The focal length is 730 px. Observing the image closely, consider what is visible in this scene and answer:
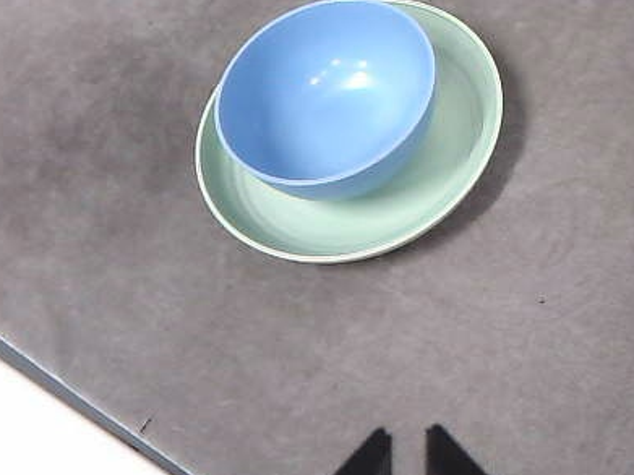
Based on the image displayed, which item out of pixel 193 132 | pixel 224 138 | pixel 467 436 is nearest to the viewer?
pixel 467 436

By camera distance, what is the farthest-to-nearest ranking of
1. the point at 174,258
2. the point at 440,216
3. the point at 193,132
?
the point at 193,132
the point at 174,258
the point at 440,216

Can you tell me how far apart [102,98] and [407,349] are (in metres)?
0.32

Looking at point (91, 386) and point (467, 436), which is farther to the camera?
point (91, 386)

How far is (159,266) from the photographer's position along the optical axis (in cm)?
48.6

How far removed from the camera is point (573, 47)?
0.46m

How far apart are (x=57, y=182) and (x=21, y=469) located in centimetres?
20.2

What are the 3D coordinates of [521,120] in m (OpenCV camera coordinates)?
(0.127, -0.073, 0.448)

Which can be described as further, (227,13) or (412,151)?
(227,13)

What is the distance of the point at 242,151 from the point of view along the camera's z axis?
441mm

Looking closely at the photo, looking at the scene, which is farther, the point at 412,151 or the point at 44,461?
the point at 44,461

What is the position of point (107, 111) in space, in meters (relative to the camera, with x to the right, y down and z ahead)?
(-0.152, -0.092, 0.567)

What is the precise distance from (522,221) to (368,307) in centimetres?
10.3

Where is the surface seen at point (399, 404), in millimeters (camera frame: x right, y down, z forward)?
(44, 91, 389)

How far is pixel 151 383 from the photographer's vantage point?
44.6 cm

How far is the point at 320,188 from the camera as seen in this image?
40.9 centimetres

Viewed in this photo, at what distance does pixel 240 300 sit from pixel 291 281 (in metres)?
0.03

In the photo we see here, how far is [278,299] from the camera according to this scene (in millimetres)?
446

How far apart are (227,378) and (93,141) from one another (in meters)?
0.22

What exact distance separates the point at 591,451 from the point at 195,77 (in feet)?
1.24

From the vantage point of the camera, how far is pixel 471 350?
1.278 feet

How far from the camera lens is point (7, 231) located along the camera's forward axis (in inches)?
21.32

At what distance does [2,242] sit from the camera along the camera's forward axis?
0.54 meters
